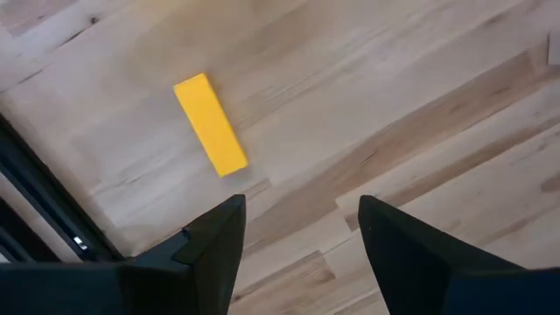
Under 3.2 in from my fingertips to the yellow bar?
No
